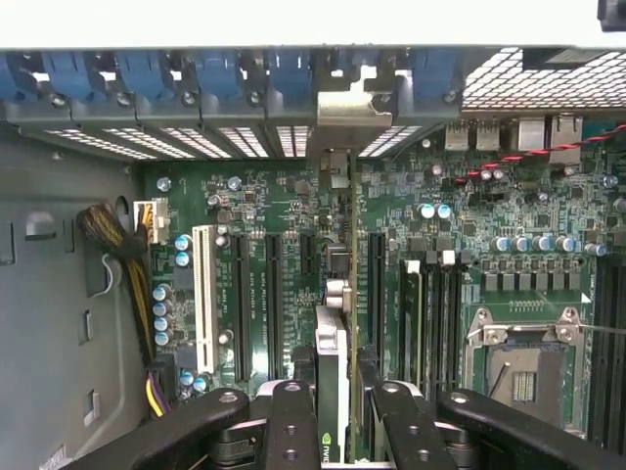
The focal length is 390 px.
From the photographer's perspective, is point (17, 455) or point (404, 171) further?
point (404, 171)

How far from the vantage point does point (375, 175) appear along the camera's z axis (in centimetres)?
23.0

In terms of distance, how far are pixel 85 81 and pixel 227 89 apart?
1.54 inches

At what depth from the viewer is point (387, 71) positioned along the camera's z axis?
11.8 cm

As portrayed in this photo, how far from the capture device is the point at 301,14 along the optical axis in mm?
77

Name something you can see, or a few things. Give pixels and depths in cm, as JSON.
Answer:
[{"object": "graphics card", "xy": [333, 376], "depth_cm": 13.1}, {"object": "memory sticks", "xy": [412, 318], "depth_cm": 23.4}, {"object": "bare processor socket", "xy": [523, 367], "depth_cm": 23.9}]

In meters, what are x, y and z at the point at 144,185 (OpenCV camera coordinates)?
(-0.099, -0.032, 0.228)

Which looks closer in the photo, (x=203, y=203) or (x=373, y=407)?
(x=373, y=407)

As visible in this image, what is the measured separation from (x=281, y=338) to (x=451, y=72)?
0.176 m

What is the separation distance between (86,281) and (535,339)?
25.5cm

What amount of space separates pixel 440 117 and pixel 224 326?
173 mm

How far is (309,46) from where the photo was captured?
3.16 inches

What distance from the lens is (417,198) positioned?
232 mm

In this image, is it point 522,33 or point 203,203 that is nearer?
point 522,33

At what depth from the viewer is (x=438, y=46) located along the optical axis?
0.080 metres

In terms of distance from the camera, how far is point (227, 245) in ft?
0.756

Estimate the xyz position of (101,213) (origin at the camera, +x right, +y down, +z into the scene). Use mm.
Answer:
(-90, -11, 163)

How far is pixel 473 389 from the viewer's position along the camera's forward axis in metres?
0.241
